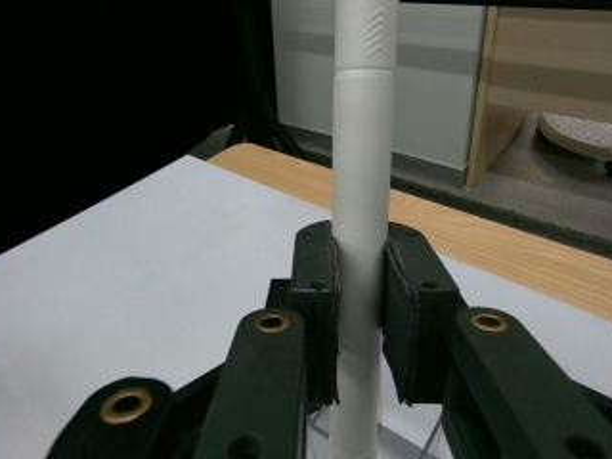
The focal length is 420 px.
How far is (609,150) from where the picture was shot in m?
1.429

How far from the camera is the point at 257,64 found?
1336mm

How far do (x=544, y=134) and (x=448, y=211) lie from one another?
145.9 cm

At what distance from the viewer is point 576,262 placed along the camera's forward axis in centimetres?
37.6

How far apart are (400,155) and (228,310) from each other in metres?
1.369

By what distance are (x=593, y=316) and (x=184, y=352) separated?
1.027ft

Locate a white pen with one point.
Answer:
[362, 192]

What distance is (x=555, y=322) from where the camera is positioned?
30.4cm

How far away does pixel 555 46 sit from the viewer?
44.00 inches

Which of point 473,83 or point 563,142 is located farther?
point 563,142

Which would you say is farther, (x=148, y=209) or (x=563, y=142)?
(x=563, y=142)

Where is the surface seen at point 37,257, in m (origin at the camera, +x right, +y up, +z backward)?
(-0.284, -0.029, -0.447)

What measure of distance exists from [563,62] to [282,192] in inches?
41.07

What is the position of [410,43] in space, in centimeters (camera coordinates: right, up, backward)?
(34.4, 61.5, -135.5)

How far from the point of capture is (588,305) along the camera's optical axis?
0.338m

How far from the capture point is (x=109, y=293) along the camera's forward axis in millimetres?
390

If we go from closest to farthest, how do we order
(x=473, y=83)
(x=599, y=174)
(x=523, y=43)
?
(x=523, y=43) < (x=473, y=83) < (x=599, y=174)

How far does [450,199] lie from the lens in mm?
1485
